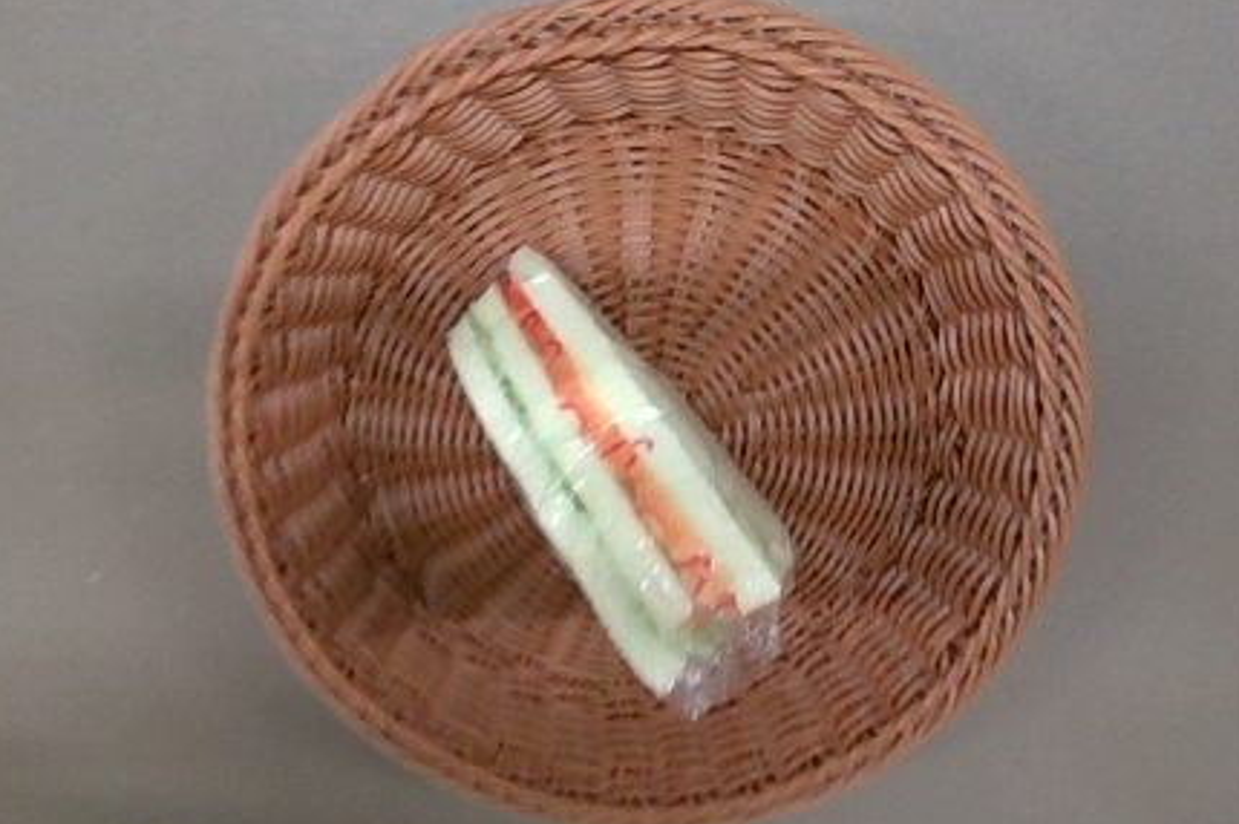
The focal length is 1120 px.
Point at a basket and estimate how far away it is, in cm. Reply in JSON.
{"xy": [352, 577], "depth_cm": 41.9}
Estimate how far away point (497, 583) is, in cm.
43.4
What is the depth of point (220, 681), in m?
0.467
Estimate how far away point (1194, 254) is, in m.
0.402
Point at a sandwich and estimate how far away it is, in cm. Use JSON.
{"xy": [618, 488], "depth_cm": 33.4}
